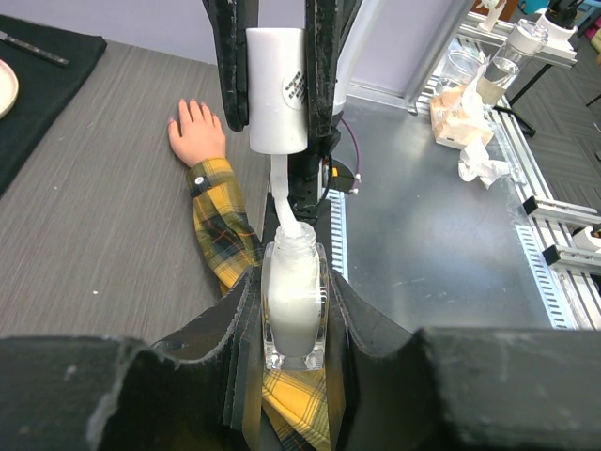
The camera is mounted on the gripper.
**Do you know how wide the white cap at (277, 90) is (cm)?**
1.4cm

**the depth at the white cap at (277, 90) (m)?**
0.091m

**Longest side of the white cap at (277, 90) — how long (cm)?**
3.0cm

